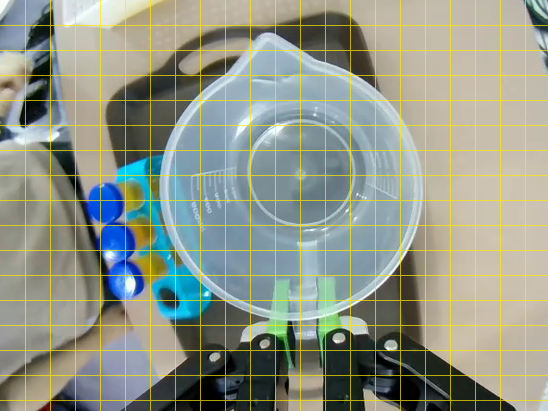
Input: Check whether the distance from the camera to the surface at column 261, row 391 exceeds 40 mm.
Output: Yes
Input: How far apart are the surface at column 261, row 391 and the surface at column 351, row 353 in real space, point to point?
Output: 31 mm
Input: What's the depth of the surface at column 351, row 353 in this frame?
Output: 95 mm
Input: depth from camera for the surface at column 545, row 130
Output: 263 mm
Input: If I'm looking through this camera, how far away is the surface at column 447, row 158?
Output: 297 mm
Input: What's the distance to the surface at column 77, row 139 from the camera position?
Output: 377 mm
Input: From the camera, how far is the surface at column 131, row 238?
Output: 259 mm
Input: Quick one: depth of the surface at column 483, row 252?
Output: 307 mm
